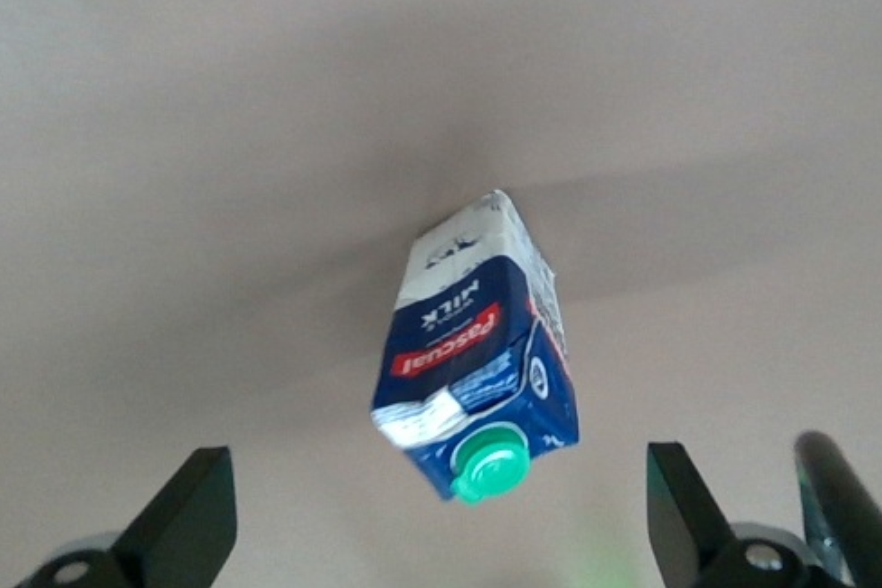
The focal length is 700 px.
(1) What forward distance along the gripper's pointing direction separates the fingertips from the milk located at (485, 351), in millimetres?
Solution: 131 mm.
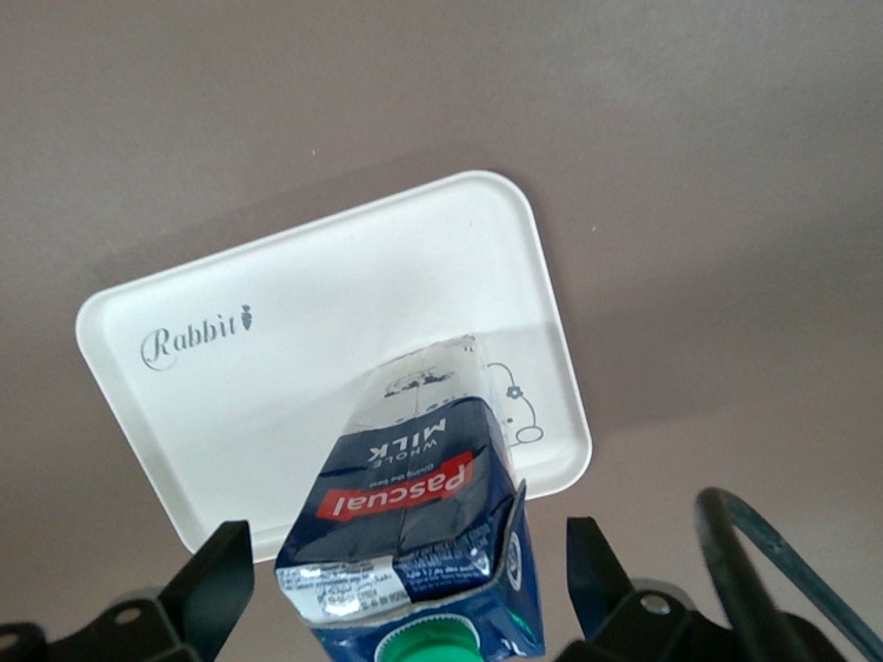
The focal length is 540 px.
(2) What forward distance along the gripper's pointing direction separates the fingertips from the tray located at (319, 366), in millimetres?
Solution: 188 mm.
